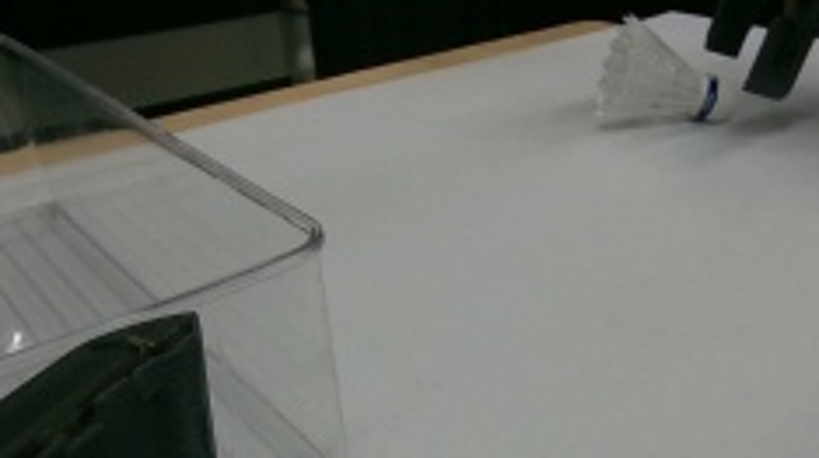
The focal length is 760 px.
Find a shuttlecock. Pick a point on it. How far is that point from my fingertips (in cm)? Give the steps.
Where the fingertips would meet: at (583, 362), depth ≈ 11.2 cm
Shuttlecock: at (656, 78), depth ≈ 42.1 cm
Forward = object depth - fingertip depth = 42.1 - 11.2 = 30.9 cm
Right of the fingertips ≈ 7.0 cm
Down from the fingertips ≈ -14.0 cm
Distance = √(forward² + right² + down²) = √(30.9² + 7.0² + (-14.0)²) = 34.6 cm
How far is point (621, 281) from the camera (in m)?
0.29
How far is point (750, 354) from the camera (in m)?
0.25
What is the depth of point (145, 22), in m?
1.65
